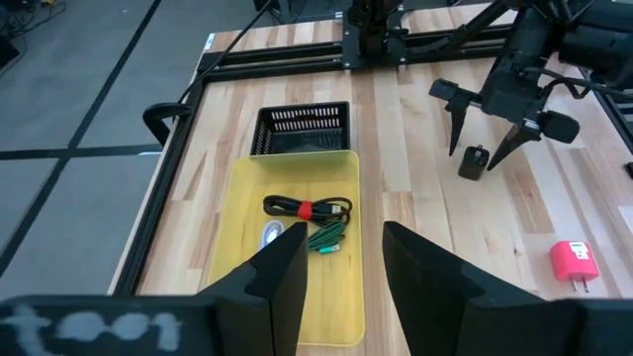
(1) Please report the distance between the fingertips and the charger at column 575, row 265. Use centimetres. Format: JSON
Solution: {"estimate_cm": 38.8}
